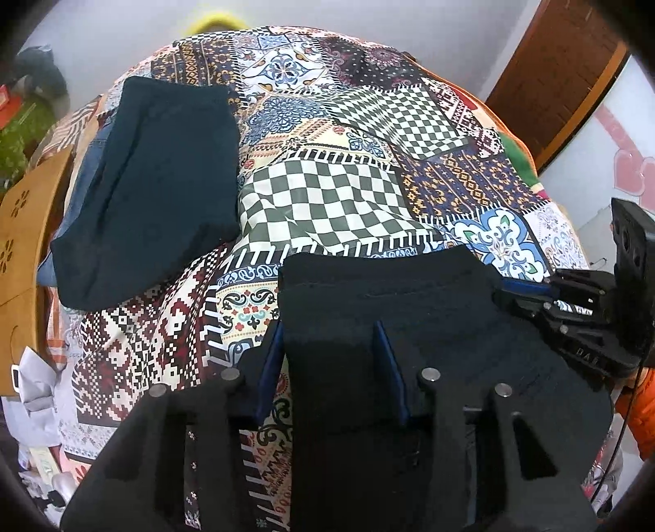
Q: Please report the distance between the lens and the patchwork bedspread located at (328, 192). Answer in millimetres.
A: 217 millimetres
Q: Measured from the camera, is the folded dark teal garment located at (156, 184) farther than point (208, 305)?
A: Yep
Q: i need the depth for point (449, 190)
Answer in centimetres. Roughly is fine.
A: 32 centimetres
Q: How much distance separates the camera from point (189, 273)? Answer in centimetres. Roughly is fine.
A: 19 centimetres
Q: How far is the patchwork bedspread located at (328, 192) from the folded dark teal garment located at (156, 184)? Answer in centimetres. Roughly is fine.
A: 20 centimetres
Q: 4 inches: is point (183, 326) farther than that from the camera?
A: Yep
